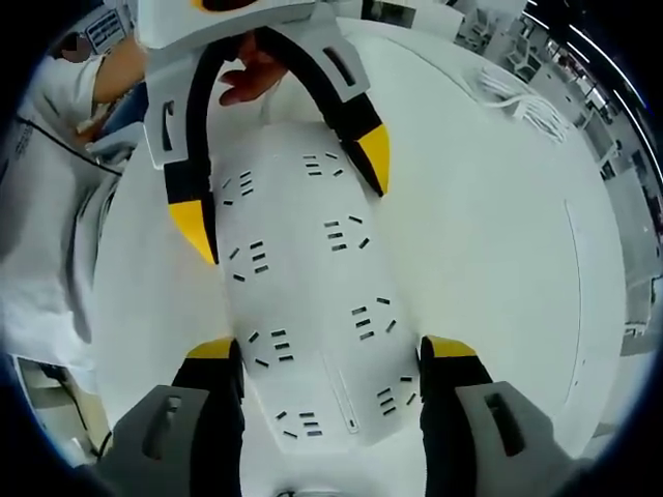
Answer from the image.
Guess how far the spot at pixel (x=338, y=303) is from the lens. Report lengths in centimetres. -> 10.3 cm
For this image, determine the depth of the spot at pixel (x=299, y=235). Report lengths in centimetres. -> 11.1 cm
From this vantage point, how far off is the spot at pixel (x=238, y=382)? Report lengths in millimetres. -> 78 mm
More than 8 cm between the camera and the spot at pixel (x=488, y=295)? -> yes
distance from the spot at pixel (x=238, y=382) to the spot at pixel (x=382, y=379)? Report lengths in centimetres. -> 6.9 cm
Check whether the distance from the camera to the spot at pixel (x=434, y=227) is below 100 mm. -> no
